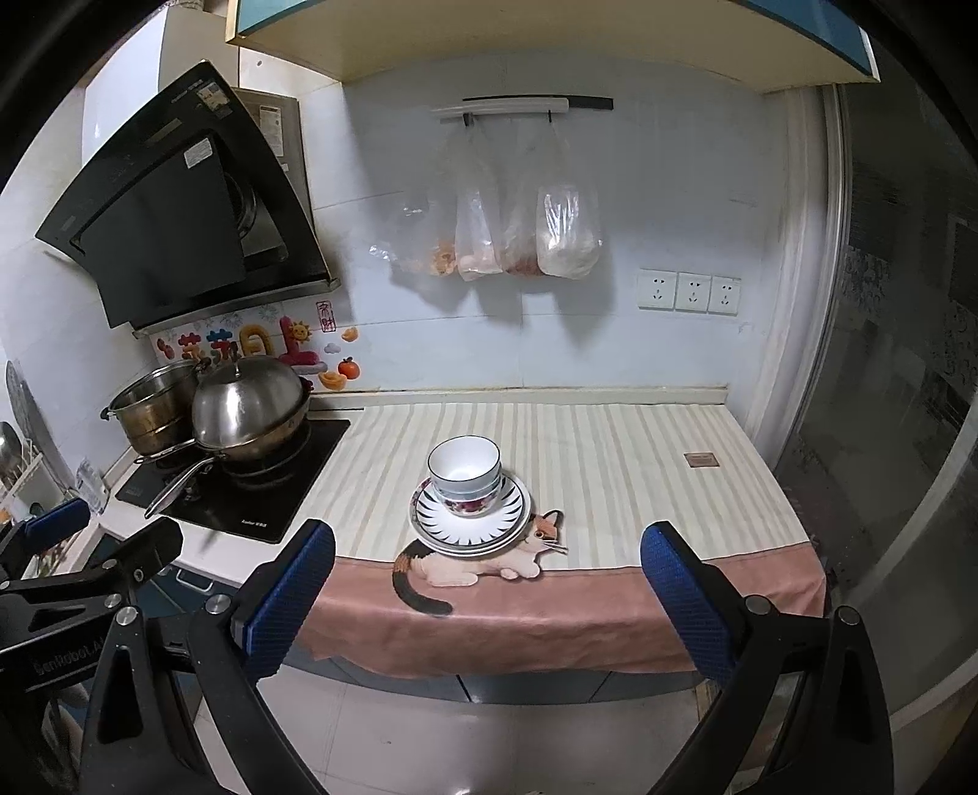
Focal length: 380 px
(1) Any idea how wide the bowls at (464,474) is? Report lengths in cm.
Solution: 10.7 cm
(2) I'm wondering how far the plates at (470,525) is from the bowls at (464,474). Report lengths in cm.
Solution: 9.0 cm
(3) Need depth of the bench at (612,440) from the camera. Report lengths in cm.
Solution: 78.6 cm
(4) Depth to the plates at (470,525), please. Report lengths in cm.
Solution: 58.8 cm
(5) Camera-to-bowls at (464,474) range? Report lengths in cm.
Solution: 56.6 cm
